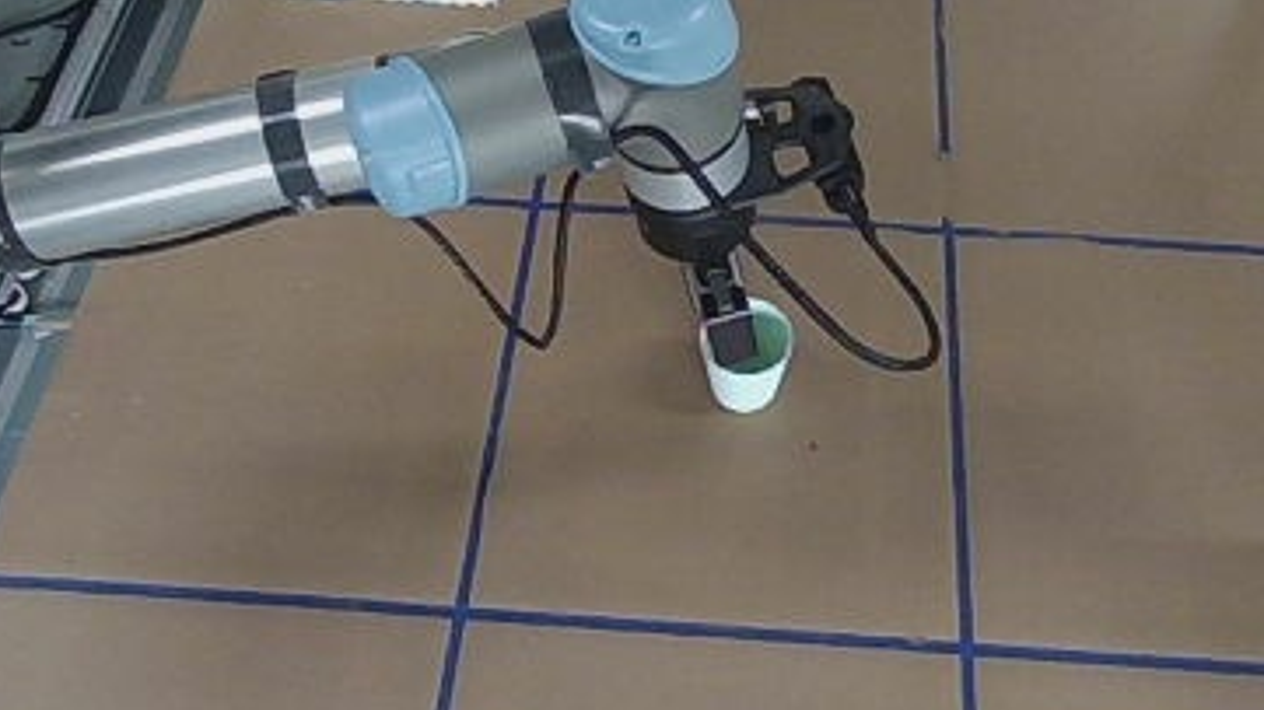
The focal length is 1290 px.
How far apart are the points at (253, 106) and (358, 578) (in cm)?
46.6
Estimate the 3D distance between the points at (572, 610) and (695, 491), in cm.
14.1
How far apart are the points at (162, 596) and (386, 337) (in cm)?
28.1
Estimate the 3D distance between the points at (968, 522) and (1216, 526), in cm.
20.5
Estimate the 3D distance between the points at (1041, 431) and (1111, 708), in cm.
23.5
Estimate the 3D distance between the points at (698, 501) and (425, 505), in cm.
22.7
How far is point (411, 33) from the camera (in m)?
1.387
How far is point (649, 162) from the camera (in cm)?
67.9
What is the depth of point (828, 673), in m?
0.998
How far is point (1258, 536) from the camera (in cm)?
106.1
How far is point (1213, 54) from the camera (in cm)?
137.3
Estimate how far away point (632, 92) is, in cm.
61.9
